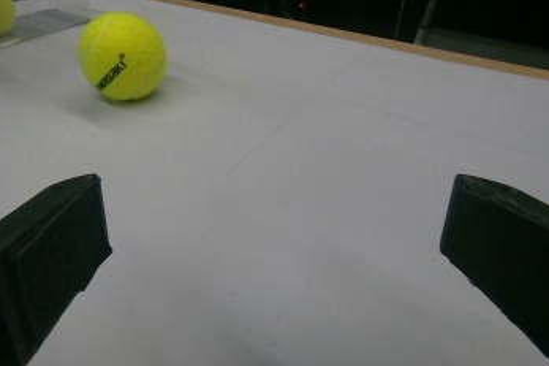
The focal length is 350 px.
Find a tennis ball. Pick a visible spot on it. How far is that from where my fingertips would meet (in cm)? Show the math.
Where the fingertips would meet: pixel (271, 195), depth: about 11.2 cm
Tennis ball: pixel (121, 46), depth: about 24.1 cm
Ahead = object depth - fingertip depth = 24.1 - 11.2 = 12.9 cm
Right of the fingertips: about -9.6 cm
Down from the fingertips: about -9.7 cm
Straight-line distance = sqrt(ahead^2 + right^2 + down^2) = sqrt(12.9^2 + (-9.6)^2 + (-9.7)^2) = 18.8 cm
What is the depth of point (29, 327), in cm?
6.1
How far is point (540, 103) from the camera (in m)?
0.296
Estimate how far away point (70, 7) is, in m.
0.427
